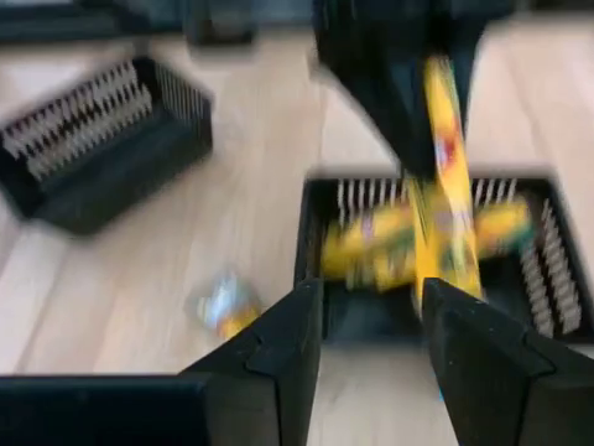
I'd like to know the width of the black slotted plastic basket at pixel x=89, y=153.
6.1 inches
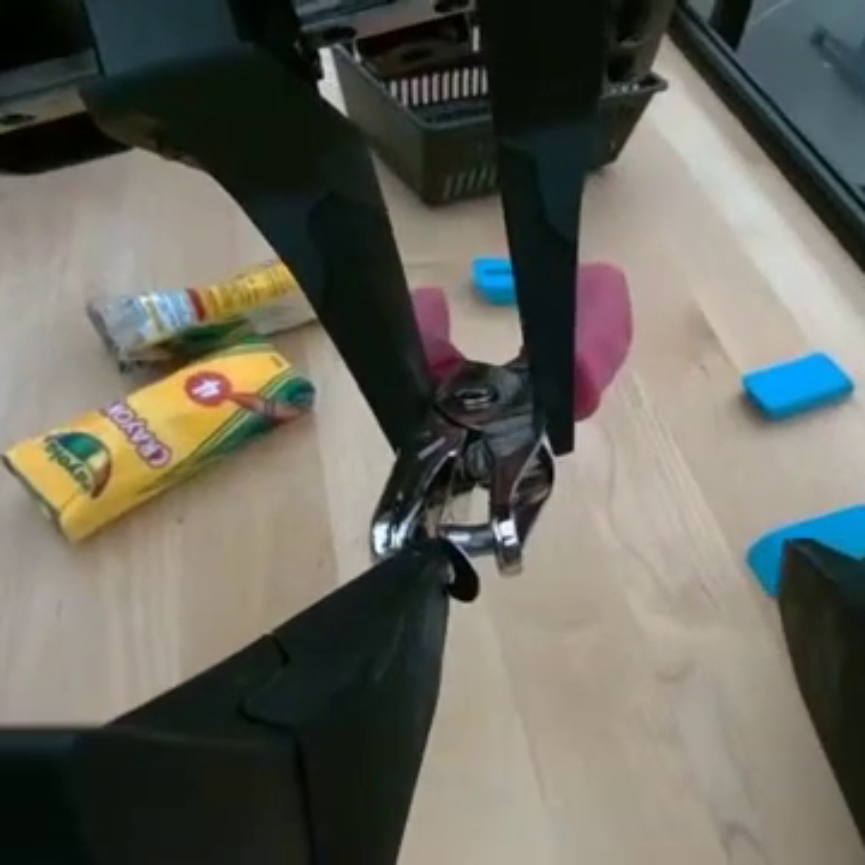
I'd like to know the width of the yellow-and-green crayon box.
1.3 inches
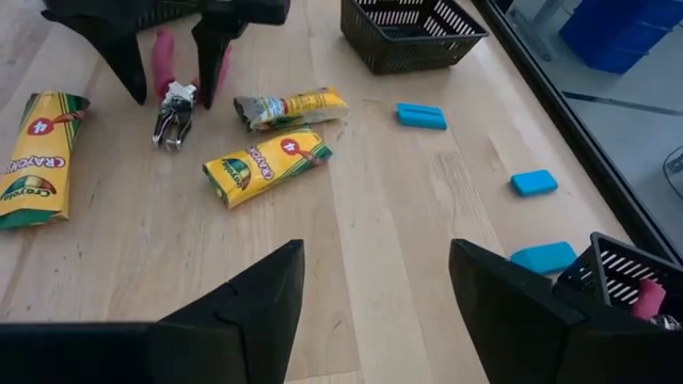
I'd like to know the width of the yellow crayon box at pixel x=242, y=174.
1.3 inches
